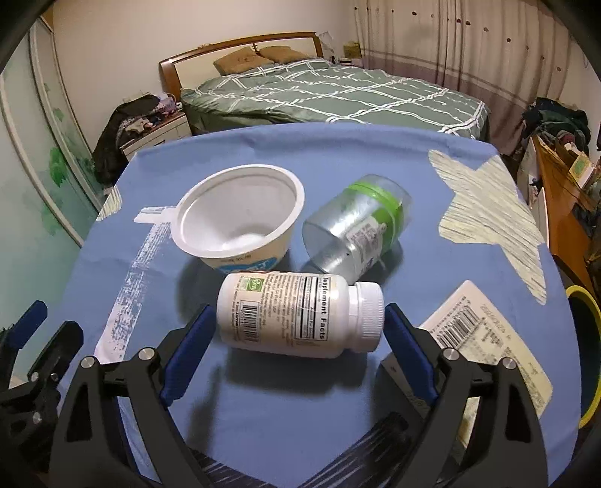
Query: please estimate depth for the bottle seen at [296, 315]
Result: 0.102 metres
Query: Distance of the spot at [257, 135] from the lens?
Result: 0.294 metres
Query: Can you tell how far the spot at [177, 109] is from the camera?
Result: 1.517 metres
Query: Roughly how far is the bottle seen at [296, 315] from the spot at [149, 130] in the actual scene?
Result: 1.934 metres
